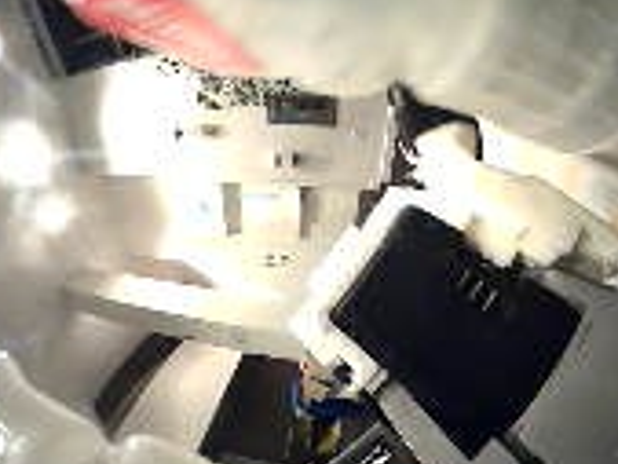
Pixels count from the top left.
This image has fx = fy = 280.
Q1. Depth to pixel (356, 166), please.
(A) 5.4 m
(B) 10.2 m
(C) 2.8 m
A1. C

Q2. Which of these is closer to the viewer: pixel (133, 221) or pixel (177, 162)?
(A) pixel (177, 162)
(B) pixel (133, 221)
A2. A

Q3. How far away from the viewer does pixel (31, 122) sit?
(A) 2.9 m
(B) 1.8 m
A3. B

